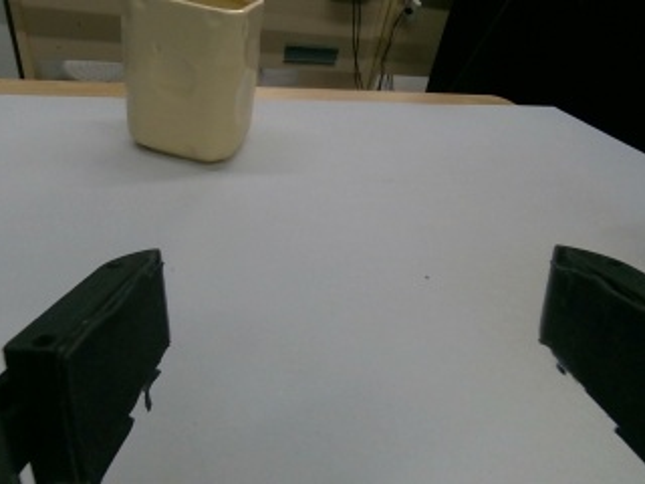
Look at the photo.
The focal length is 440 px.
distance from camera to the surface at (494, 329)? Measure in mm.

The depth is 250 mm.

depth from camera for the cup at (190, 77)
Measure in mm.

Roughly 284 mm from the viewpoint.

Need depth of the surface at (37, 240) from the camera. Measure in mm.

Close to 228 mm.

Depth of the surface at (335, 355) from the viewer? Measure in mm.

210 mm or so.

